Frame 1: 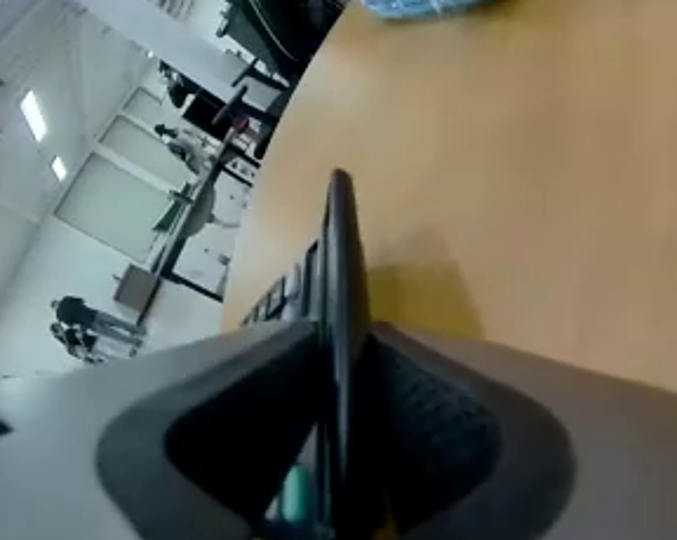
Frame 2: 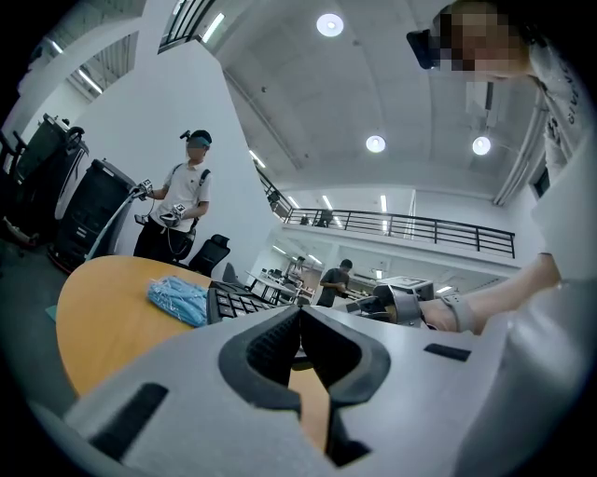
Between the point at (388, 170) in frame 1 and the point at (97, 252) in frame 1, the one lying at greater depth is the point at (97, 252) in frame 1.
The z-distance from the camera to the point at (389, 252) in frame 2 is 3.3 m.
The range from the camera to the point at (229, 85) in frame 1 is 2.1 m.
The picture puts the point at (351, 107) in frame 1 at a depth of 0.3 m.
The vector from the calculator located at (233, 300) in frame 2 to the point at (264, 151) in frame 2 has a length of 6.3 m.
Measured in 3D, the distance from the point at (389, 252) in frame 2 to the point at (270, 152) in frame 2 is 5.5 m.
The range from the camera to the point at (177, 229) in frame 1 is 2.1 m.
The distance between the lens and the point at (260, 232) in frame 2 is 3.0 m.
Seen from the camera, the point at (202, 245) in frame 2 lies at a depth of 2.0 m.
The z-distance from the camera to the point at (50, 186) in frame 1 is 3.1 m.
